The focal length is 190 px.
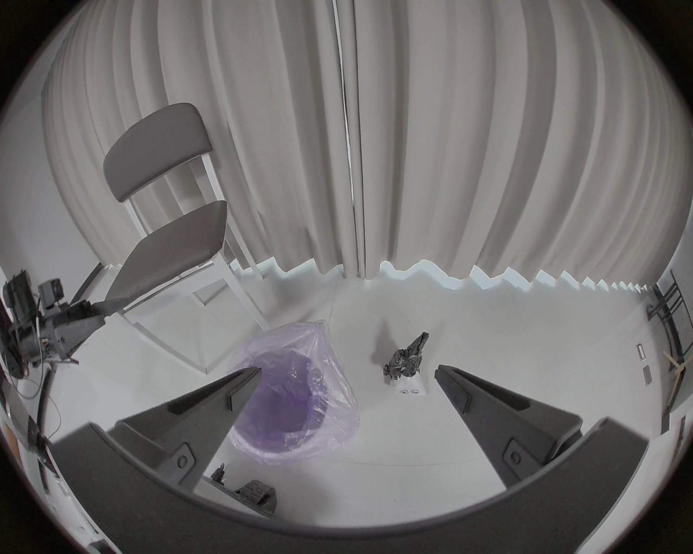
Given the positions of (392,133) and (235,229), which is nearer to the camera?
(392,133)

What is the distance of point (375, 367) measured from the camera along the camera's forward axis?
558 mm

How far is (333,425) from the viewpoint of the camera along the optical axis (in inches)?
10.89

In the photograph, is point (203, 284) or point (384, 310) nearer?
point (203, 284)

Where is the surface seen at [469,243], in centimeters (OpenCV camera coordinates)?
(45.3, -12.3, 60.3)

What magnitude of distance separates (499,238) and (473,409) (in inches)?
31.30

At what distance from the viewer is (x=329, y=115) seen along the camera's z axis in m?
0.389

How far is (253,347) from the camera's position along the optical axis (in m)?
0.351

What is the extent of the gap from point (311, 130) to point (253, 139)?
0.190 m

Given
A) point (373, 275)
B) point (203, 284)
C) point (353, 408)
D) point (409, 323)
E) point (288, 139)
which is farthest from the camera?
point (373, 275)

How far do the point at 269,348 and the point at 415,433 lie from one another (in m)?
0.454

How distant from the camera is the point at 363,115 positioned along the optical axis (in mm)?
378

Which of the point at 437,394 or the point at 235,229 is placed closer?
the point at 437,394

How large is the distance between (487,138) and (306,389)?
2.668 feet

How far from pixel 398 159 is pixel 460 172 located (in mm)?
203

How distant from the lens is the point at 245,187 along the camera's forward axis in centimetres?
68.3

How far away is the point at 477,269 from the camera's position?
80.5 centimetres

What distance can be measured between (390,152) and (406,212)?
0.206 meters

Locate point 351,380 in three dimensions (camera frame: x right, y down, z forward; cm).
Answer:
(1.9, 32.4, 54.1)

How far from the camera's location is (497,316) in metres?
0.621

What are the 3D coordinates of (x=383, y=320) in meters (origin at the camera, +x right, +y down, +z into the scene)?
(0.141, 0.160, 0.678)

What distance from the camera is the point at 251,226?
79.8cm

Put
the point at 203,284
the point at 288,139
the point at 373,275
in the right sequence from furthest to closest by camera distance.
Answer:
the point at 373,275
the point at 288,139
the point at 203,284
